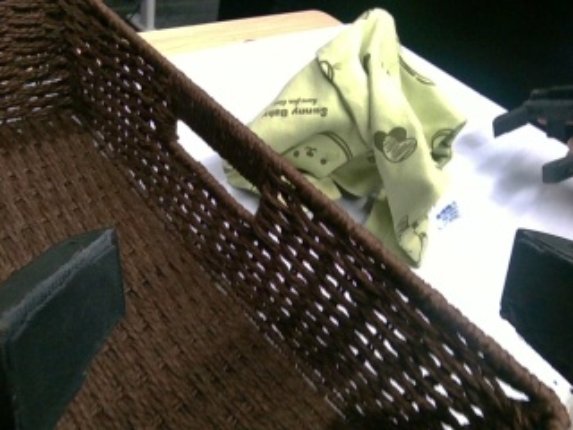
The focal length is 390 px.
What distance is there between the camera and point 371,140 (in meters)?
0.295

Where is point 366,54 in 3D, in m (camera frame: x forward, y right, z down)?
(0.301, 0.062, -0.124)

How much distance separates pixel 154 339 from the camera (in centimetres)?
22.9

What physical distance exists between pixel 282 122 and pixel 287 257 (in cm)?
12.3

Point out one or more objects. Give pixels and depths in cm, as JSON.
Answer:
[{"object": "cloth", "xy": [364, 115], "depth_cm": 28.8}]

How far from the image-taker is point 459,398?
0.167 m

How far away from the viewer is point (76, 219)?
0.268 metres

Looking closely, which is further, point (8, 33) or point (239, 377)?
point (8, 33)

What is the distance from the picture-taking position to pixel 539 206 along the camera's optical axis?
45.6cm

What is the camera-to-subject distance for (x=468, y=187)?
0.441 m

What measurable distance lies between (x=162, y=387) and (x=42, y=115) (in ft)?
0.823

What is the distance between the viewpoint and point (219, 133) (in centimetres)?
20.8

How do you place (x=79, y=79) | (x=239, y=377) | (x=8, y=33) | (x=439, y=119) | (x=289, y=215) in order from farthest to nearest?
(x=439, y=119) > (x=79, y=79) > (x=8, y=33) > (x=239, y=377) > (x=289, y=215)

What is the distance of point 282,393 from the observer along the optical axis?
23.0 centimetres

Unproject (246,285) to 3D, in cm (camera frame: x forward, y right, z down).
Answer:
(25.2, -2.6, 4.6)

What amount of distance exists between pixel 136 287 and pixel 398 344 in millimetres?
163

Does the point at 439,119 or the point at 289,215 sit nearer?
the point at 289,215

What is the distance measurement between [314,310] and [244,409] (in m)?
0.069
